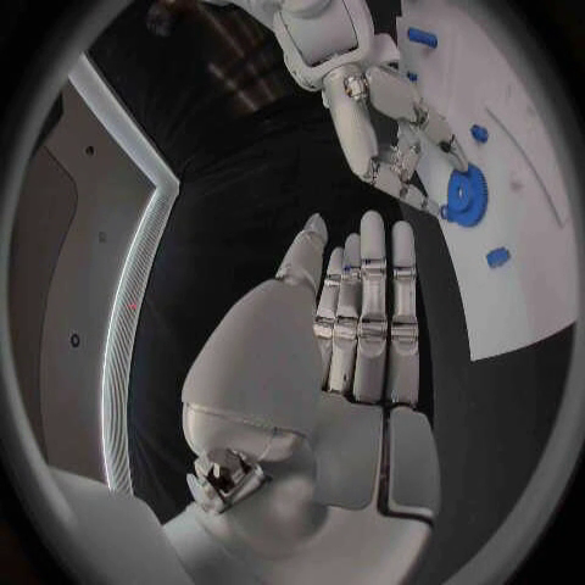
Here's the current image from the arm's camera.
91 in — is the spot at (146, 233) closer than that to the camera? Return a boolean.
true
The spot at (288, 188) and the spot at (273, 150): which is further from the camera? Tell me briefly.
The spot at (273, 150) sits farther back.
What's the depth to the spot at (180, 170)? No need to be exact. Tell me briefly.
Roughly 65 in from the viewpoint.
